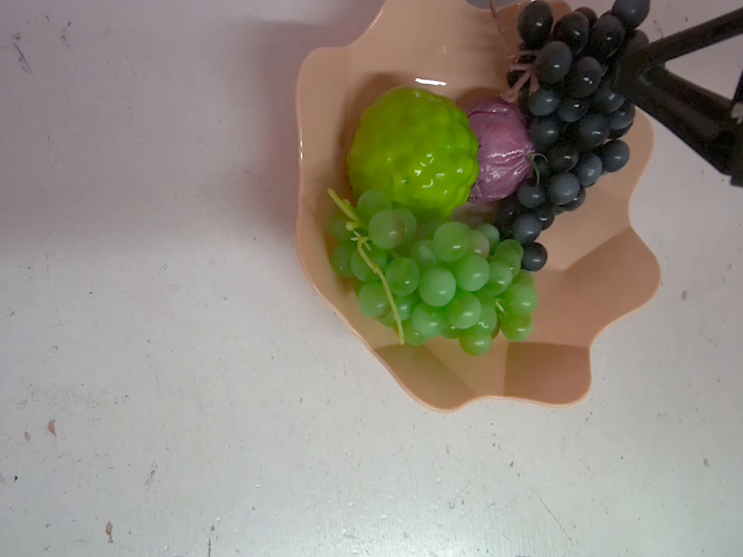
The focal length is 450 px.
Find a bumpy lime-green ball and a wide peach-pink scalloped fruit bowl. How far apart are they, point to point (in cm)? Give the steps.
Bumpy lime-green ball: pixel (412, 147), depth ≈ 24.6 cm
Wide peach-pink scalloped fruit bowl: pixel (571, 370), depth ≈ 28.4 cm
Difference in the image plane ≈ 15.8 cm
Depth difference = 28.4 − 24.6 = 3.8 cm
Total distance = √(difference in the image plane² + depth difference²) = √(15.8² + 3.8²) = 16.3 cm
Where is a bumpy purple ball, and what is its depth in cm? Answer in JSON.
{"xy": [502, 147], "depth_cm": 27.9}
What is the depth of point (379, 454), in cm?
30.5
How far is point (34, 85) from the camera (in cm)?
25.7
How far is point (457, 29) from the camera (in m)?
0.286
